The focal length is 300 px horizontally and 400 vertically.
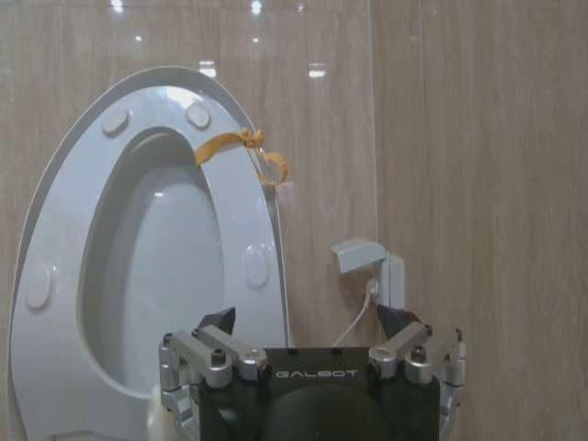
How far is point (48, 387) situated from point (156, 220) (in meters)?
0.217

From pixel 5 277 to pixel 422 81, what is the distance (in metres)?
0.932

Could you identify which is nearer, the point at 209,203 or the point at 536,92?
the point at 536,92

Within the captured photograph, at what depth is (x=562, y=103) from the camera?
289mm

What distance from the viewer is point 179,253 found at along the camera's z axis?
1.613 feet

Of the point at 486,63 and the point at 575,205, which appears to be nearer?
the point at 575,205

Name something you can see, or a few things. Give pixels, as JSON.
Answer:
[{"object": "ring seat", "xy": [119, 265]}]

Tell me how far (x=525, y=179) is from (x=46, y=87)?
94.5cm

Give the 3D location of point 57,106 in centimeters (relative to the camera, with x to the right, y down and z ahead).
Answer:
(-56.2, -20.8, 69.4)

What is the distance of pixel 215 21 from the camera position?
0.754 meters

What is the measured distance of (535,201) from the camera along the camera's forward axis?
32.1cm

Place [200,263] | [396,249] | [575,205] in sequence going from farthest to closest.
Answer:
[396,249]
[200,263]
[575,205]

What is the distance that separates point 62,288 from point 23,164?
45.8 cm

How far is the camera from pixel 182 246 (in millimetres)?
493

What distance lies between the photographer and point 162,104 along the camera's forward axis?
47.5 cm

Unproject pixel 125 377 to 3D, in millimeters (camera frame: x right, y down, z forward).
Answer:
(-252, 171, 435)

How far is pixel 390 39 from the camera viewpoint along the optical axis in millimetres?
687

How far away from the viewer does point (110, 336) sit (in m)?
0.438
